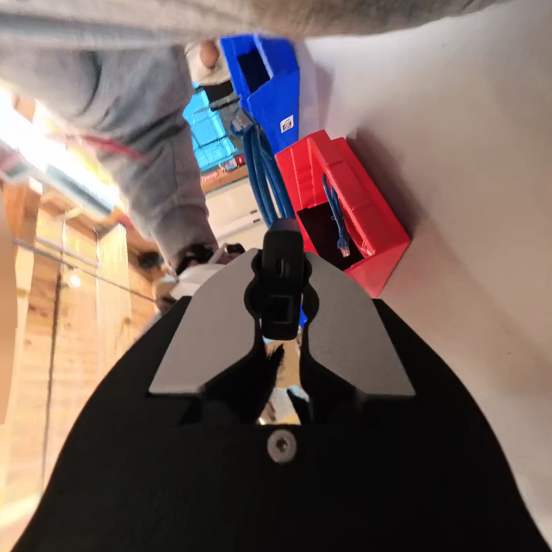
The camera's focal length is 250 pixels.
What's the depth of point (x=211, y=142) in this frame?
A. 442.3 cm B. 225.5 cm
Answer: A
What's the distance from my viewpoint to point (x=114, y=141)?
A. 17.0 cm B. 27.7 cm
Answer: B
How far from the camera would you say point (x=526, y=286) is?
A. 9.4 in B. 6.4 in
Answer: B
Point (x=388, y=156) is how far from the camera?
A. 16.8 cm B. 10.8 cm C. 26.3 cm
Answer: C
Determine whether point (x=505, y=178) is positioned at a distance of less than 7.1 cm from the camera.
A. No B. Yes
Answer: A
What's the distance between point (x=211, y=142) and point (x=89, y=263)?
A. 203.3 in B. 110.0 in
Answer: B
